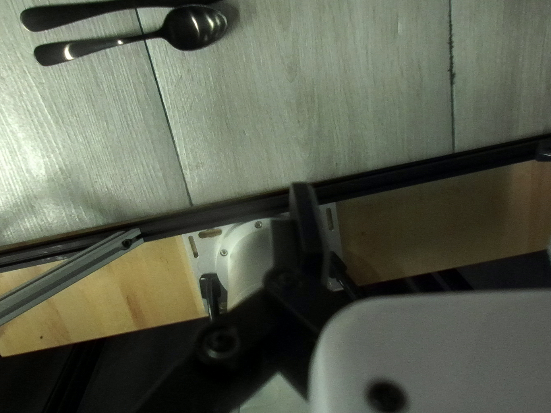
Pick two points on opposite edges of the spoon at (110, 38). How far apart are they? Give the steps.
Real size ≈ 19.4 cm
Endpoints: (34, 50), (226, 22)
Size in pixels = √((226 − 34)² + (50 − 22)²) = 194 px
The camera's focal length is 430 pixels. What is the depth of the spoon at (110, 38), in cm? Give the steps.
Distance from the camera = focal length × real size ÷ size in pixels = 430 × 19.4 ÷ 194 = 43.0 cm
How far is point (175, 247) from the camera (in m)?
0.517
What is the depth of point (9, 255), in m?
0.502
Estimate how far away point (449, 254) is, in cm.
53.7
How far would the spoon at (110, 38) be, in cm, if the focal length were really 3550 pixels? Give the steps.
Distance from the camera = focal length × real size ÷ size in pixels = 3550 × 19.4 ÷ 194 = 355.0 cm
